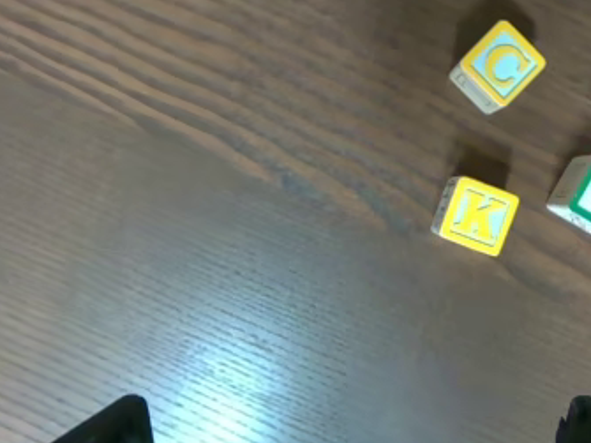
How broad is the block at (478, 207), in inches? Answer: 1.4 inches, roughly.
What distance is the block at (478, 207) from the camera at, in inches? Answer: Its depth is about 10.5 inches.
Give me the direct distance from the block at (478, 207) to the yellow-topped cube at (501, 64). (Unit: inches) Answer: Close to 2.6 inches.
